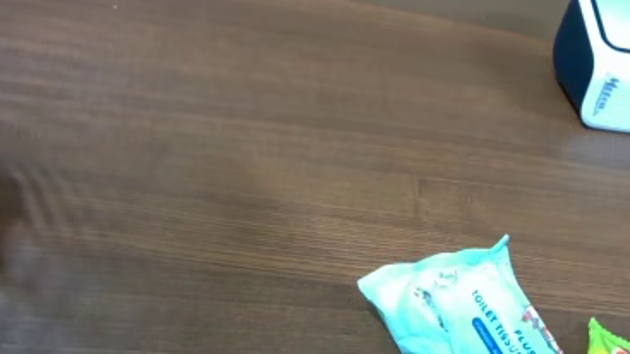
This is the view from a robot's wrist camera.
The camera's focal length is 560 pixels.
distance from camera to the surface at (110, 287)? roughly 285 millimeters
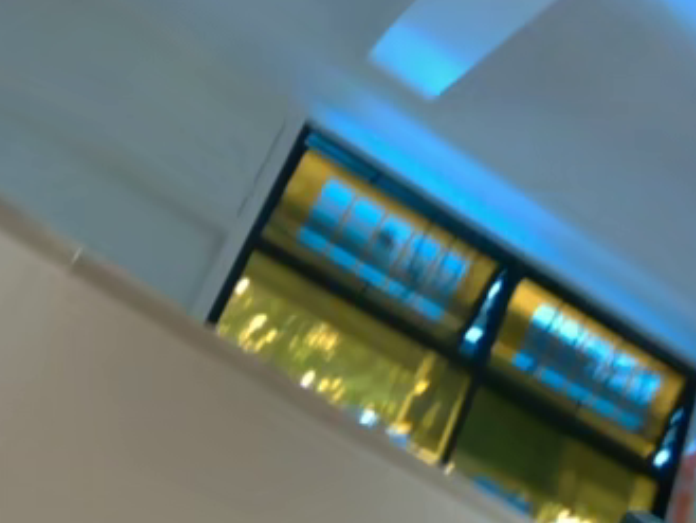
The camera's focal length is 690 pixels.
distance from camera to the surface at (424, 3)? roughly 1799 millimeters
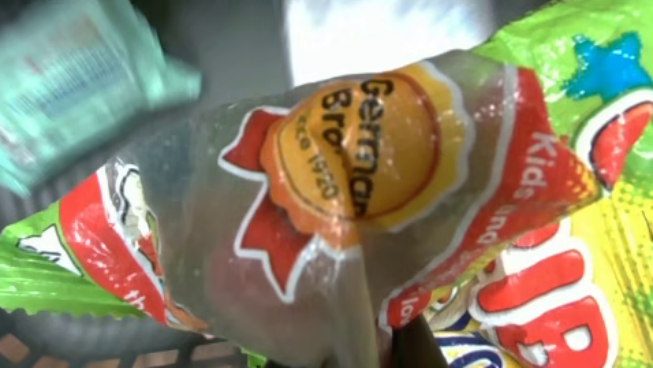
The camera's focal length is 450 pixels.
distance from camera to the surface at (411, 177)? roughly 68 millimeters
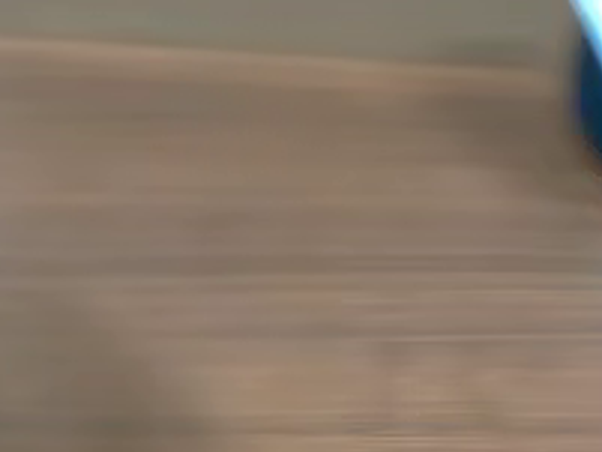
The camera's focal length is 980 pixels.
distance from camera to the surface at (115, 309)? roughly 399 millimeters
